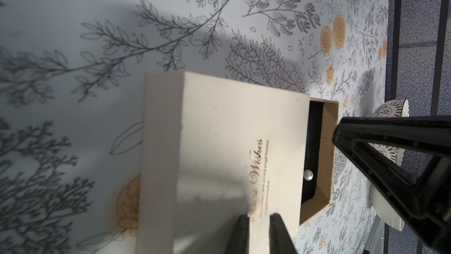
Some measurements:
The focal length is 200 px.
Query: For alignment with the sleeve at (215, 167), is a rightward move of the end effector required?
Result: no
